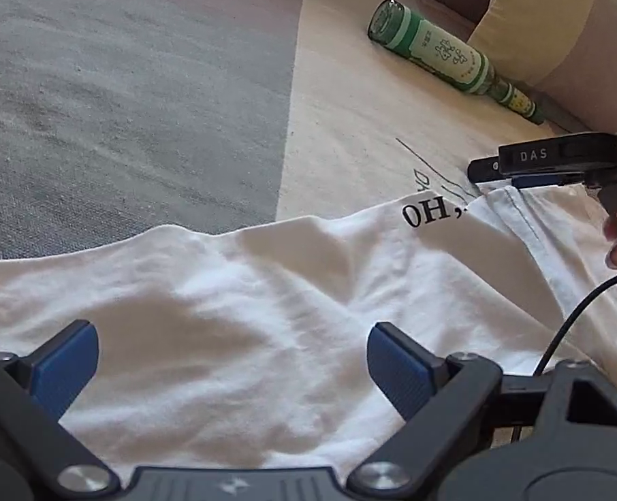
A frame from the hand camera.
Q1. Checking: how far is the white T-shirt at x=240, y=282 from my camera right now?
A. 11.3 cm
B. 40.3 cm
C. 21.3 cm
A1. C. 21.3 cm

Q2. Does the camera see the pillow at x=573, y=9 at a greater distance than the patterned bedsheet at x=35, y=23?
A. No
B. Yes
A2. B. Yes

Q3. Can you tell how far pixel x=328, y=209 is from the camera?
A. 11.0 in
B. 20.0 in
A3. A. 11.0 in

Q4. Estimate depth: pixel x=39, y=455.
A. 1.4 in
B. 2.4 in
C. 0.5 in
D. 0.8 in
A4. B. 2.4 in

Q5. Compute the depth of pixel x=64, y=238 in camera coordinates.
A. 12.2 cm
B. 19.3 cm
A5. B. 19.3 cm

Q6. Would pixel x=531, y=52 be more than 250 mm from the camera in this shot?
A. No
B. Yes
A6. B. Yes

